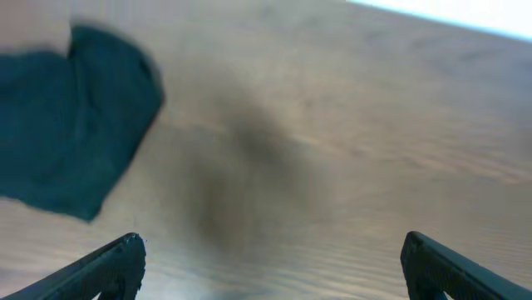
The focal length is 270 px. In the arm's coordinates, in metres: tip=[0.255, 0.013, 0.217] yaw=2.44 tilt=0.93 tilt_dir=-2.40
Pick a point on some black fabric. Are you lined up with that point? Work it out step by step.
Black fabric: pixel (80, 99)
Where the gripper would land, going straight down: (230, 272)
Error right in the picture ≈ -0.184 m
Error up in the picture ≈ 0.171 m
Picture right, in the arm's axes = (cos(yaw), sin(yaw)) = (cos(2.44), sin(2.44)) = (-0.764, 0.645)
Picture up, in the arm's axes = (-sin(yaw), cos(yaw)) = (-0.645, -0.764)
Move = error right * picture right + error up * picture up = -0.184 * (-0.764, 0.645) + 0.171 * (-0.645, -0.764) = (0.030, -0.249) m
New position = tip + move = (0.255, 0.013) + (0.030, -0.249) = (0.285, -0.236) m
Distance to move = sqrt(0.030^2 + (-0.249)^2) = 0.251 m
Lined up (within 0.02 m)? 0.251 >= 0.02, so no
